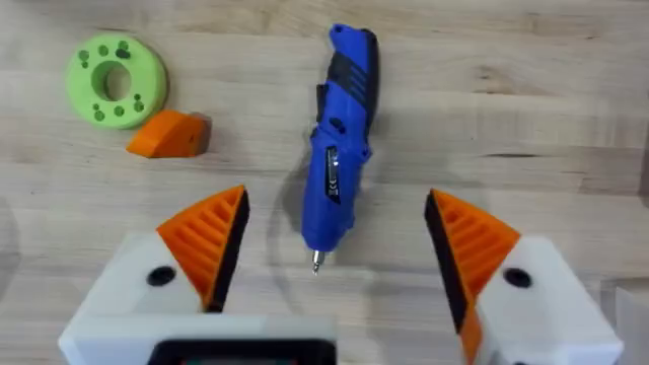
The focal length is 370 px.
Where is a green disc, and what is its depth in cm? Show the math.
Position in the image: (114, 50)
Edge pixels: (82, 115), (147, 50)
Apparent size = sqrt((147 - 82)**2 + (115 - 50)**2) = 92 px
Physical size ~ 8.7 cm
Distance from the camera = focal length * physical size / apparent size = 370 * 8.7 / 92 = 35.0 cm
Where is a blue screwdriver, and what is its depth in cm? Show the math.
Position in the image: (348, 92)
Edge pixels: (328, 252), (355, 28)
Apparent size = sqrt((355 - 328)**2 + (252 - 28)**2) = 226 px
Physical size ~ 19.8 cm
Distance from the camera = focal length * physical size / apparent size = 370 * 19.8 / 226 = 32.4 cm
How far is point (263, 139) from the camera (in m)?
0.365
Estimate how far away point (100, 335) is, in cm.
9.8
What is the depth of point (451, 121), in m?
0.359
